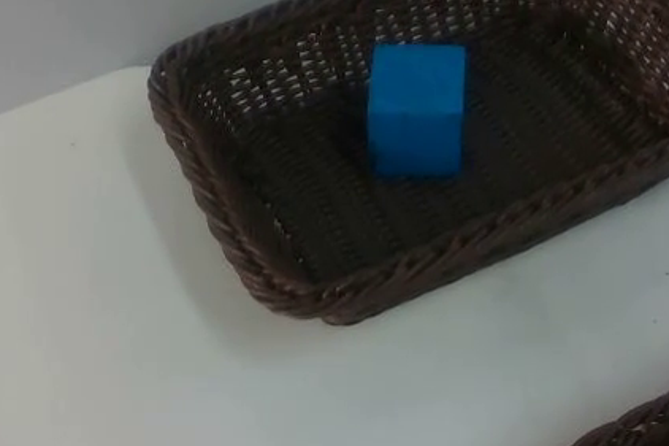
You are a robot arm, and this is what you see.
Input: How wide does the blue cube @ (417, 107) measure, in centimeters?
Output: 4.9 cm
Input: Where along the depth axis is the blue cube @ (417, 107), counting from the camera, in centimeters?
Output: 49.4 cm
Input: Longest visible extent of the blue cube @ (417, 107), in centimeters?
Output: 6.9 cm
